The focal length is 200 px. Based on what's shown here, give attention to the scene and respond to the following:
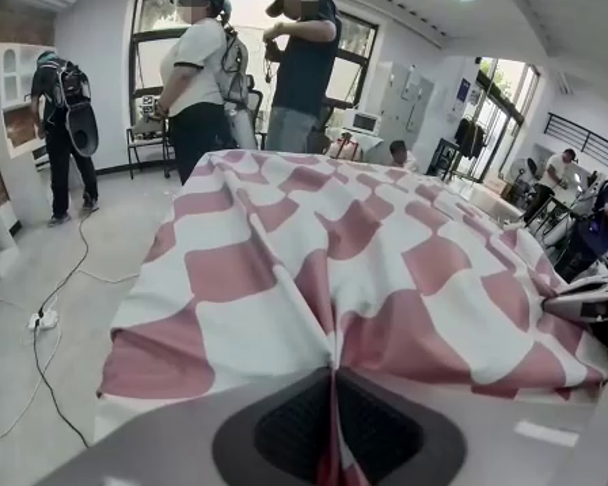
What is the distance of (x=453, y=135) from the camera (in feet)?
12.13

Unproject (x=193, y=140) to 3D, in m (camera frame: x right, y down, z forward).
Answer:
(-0.652, -0.605, 1.105)

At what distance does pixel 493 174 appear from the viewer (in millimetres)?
4630

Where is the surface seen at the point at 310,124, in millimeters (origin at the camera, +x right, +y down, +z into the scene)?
(21, -674, 1097)

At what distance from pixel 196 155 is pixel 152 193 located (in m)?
1.33

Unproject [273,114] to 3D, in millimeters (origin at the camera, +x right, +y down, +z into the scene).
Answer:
(-172, -677, 1015)

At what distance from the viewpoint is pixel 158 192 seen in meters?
2.08

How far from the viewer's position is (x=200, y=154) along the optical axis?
46.95 inches

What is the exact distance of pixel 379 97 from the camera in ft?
8.88

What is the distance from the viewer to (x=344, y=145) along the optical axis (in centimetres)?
280.6

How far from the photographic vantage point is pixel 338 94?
127.29 inches

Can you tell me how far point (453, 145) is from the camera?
3.48 meters

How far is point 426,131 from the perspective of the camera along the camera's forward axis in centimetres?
307.2
